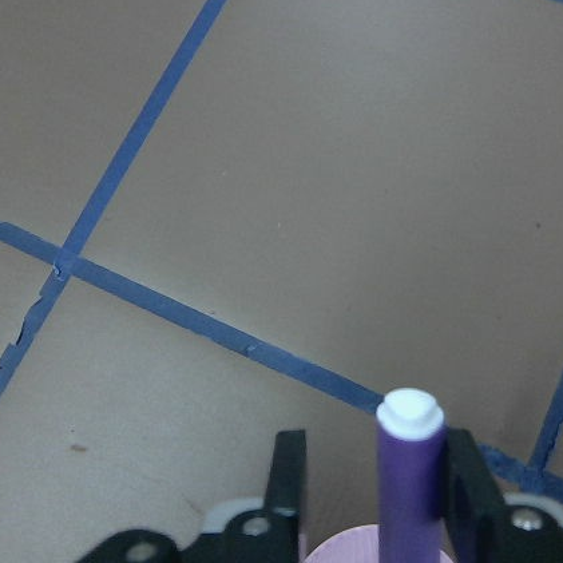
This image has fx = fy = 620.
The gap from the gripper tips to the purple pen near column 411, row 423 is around 1.9 cm.
